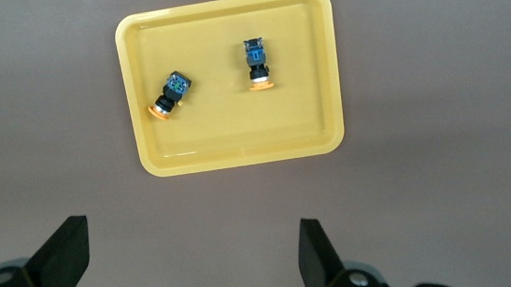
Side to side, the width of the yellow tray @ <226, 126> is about 33.2 centimetres.
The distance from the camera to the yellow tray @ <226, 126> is 60.5 centimetres.
